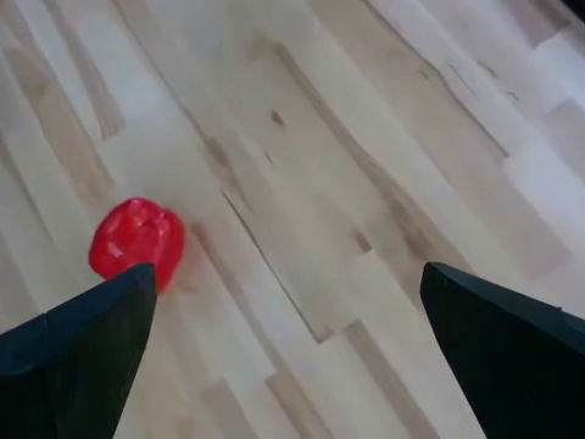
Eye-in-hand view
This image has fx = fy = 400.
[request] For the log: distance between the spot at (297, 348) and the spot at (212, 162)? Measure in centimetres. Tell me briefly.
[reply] Straight line: 19.4 centimetres.
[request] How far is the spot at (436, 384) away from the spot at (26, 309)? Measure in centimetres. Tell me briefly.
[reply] Best guess: 39.8 centimetres.
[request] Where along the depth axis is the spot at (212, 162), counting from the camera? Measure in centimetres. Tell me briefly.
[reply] It's roughly 38.9 centimetres from the lens.
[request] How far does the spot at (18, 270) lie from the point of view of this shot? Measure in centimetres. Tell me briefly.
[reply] 38.8 centimetres.
